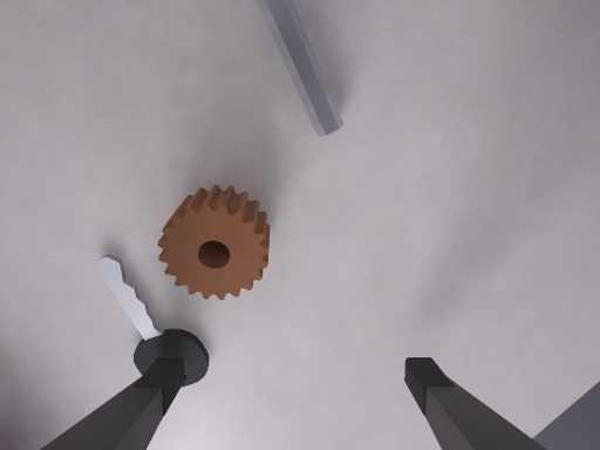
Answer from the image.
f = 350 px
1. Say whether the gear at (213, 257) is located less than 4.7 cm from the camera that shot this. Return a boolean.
false
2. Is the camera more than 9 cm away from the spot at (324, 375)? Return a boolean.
true
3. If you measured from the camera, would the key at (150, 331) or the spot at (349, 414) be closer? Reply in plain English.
I'd say the key at (150, 331).
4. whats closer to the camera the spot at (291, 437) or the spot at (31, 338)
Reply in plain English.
The spot at (31, 338) is nearer the lens.
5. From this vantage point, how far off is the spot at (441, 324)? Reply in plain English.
Roughly 12.1 cm.
